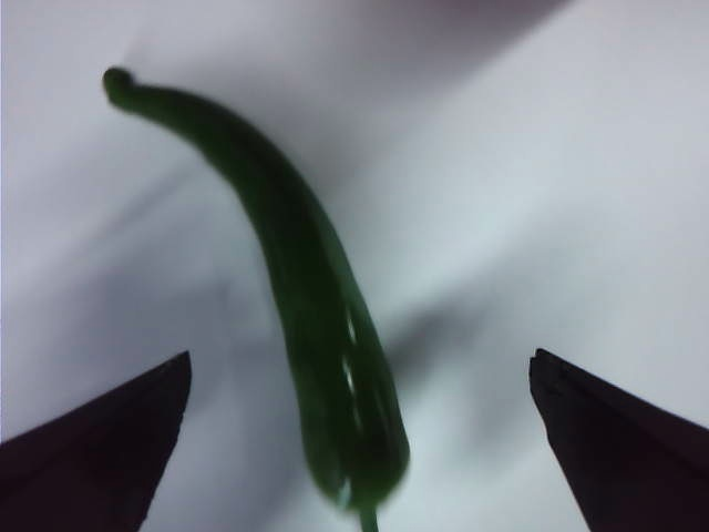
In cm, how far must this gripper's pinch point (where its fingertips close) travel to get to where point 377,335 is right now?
4.4

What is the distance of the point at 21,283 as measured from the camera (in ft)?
0.578

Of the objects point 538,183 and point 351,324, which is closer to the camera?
point 351,324

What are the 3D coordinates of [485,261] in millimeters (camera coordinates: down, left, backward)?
(-2, -44, -181)

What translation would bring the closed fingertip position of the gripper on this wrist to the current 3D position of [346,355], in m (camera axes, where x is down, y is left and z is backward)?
(-0.001, 0.005, -0.014)

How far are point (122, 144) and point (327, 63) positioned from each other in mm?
78

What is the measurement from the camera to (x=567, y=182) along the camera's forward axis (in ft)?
0.604

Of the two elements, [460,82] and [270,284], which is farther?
[460,82]

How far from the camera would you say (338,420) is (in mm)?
145

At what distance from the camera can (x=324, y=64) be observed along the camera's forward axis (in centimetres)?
18.2

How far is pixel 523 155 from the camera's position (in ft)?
0.603

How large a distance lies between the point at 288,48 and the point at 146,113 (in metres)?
0.055

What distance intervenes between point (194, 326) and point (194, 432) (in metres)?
0.036

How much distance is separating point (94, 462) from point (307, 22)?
0.159 m

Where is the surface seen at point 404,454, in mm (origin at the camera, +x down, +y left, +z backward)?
(57, -13, -152)

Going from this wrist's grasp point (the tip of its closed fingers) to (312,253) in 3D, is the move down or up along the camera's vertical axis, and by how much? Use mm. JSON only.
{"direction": "up", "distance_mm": 31}

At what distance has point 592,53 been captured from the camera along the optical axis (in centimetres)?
18.8

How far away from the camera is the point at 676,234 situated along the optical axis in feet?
0.607

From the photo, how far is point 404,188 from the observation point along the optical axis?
7.07 inches

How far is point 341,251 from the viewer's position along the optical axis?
173 millimetres

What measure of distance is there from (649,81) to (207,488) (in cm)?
20.2

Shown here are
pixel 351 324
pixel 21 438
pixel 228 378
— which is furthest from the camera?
pixel 228 378

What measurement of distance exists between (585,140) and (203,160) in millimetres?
138

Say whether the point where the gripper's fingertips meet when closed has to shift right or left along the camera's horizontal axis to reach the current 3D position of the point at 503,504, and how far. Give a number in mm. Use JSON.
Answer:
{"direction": "right", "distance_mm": 20}

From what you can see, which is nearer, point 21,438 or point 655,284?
point 21,438

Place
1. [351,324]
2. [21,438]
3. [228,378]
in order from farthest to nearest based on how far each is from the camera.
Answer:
[228,378], [351,324], [21,438]

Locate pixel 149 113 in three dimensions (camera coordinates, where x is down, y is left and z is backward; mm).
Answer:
(-51, 72, -170)
